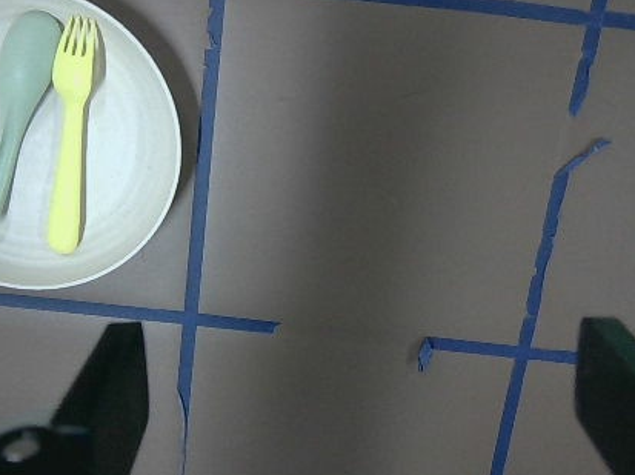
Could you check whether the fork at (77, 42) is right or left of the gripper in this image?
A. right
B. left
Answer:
B
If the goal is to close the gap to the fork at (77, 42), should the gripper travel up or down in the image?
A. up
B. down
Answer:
A
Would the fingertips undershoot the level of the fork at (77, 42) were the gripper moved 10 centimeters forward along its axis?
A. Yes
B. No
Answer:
A
